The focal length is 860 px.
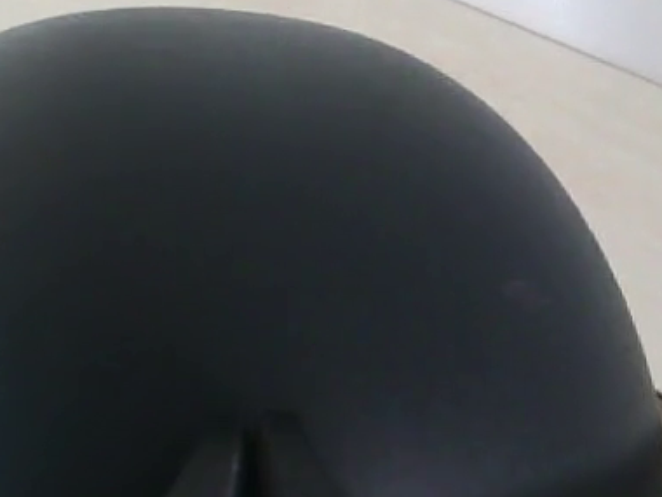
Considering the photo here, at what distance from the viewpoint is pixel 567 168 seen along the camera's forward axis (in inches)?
23.14

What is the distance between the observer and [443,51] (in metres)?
0.663

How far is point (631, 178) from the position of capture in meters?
0.574

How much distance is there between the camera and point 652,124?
59.3cm

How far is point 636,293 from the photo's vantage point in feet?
1.745

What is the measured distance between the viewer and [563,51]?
64.2 centimetres

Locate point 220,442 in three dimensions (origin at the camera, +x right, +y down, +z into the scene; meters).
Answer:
(-0.014, 0.024, 0.105)

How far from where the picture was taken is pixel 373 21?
0.694 meters

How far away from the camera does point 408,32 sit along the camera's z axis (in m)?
0.681

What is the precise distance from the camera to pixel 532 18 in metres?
0.666
